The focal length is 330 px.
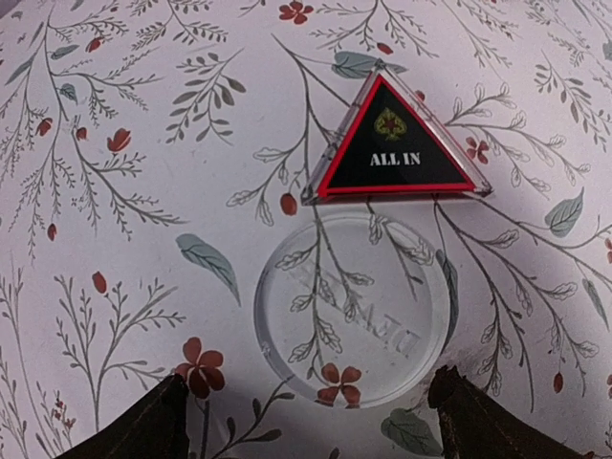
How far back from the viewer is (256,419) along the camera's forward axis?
0.09 m

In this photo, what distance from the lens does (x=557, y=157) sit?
11.8 cm

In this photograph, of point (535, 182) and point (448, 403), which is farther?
point (535, 182)

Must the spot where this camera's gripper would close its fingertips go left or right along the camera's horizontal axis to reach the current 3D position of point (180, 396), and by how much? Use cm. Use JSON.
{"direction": "left", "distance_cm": 4.1}

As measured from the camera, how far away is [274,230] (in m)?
0.11

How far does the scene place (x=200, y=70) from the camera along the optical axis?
129 mm

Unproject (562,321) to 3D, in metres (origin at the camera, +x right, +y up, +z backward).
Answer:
(0.103, -0.038, -0.099)

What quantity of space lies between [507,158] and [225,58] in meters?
0.13

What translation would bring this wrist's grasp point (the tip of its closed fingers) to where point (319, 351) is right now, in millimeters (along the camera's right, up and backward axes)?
(3, 13, -6)

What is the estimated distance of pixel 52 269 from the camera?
0.348 ft

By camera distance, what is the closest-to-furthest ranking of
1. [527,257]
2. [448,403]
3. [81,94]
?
[448,403] → [527,257] → [81,94]

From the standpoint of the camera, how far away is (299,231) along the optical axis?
10.9cm

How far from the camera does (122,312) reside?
0.335ft

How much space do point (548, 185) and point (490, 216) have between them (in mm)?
38

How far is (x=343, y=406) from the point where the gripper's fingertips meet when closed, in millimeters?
12

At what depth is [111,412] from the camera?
0.09 m

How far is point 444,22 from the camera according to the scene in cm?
13.9

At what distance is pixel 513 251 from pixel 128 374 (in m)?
0.15

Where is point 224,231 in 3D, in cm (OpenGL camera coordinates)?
(-2.9, -0.2, -11.0)

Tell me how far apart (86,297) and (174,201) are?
5.2cm

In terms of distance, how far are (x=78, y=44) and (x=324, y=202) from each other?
0.580 ft

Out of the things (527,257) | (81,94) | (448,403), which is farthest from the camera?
(81,94)

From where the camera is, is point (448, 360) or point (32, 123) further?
point (32, 123)

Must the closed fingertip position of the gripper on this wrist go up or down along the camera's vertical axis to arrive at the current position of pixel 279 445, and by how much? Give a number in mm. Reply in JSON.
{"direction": "down", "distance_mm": 19}

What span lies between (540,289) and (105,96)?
0.684 feet

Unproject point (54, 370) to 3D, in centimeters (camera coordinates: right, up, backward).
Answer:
(-10.1, -5.8, -9.5)

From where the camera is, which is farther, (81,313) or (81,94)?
(81,94)
